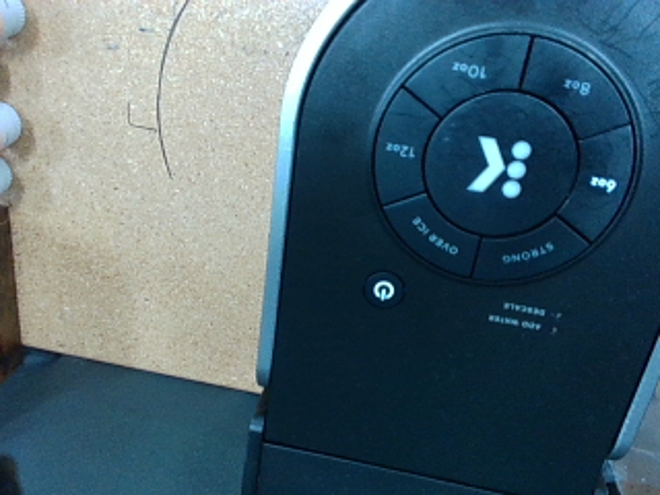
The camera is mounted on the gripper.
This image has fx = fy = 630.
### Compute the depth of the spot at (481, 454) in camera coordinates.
The camera is 204 mm from the spot at (481, 454).

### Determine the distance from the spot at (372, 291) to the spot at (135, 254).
Approximately 410 mm.

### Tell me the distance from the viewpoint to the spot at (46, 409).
Around 538 mm.

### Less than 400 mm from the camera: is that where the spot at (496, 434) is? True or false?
true

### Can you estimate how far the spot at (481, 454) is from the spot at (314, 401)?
Roughly 56 mm in a straight line.

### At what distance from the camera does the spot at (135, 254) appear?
551 mm, roughly.

